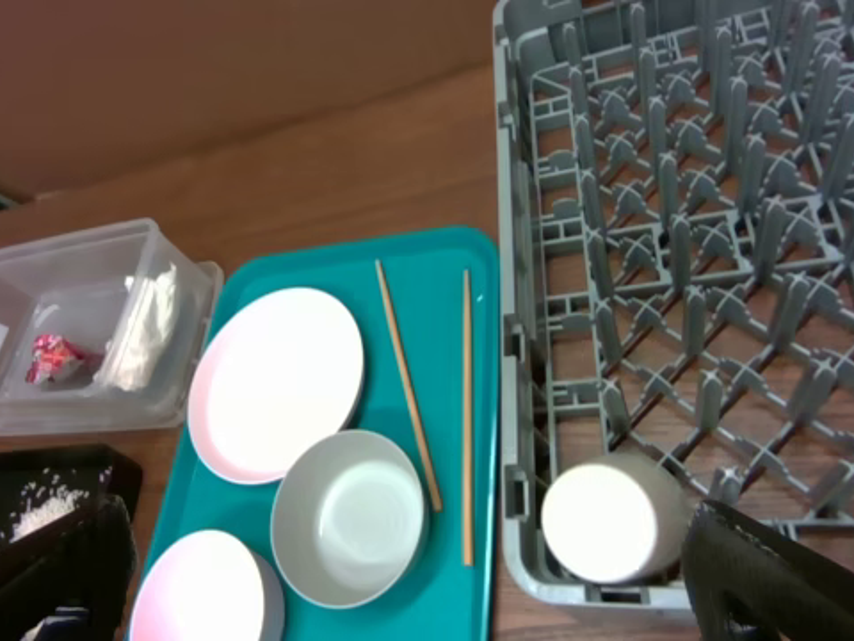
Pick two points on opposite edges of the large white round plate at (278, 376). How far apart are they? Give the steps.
Real size ≈ 18.5 cm
Opposite edges: (194, 447), (352, 319)
Size in pixels = √((352 − 194)² + (447 − 319)²) = 203 px
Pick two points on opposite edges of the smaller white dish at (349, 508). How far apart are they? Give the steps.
Real size ≈ 11.2 cm
Opposite edges: (294, 466), (402, 574)
Size in pixels = √((402 − 294)² + (574 − 466)²) = 153 px
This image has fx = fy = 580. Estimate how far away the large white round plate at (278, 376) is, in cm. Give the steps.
Distance = focal length × real size / size in pixels = 580 × 18.5 / 203 = 52.9 cm
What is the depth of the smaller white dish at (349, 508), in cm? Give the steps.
Distance = focal length × real size / size in pixels = 580 × 11.2 / 153 = 42.5 cm
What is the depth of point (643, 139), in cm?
49.1
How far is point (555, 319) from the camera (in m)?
0.436
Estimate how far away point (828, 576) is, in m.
0.067
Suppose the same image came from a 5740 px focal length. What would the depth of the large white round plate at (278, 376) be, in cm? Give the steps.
Distance = focal length × real size / size in pixels = 5740 × 18.5 / 203 = 523.1 cm
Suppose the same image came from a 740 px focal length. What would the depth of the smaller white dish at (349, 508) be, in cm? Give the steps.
Distance = focal length × real size / size in pixels = 740 × 11.2 / 153 = 54.2 cm
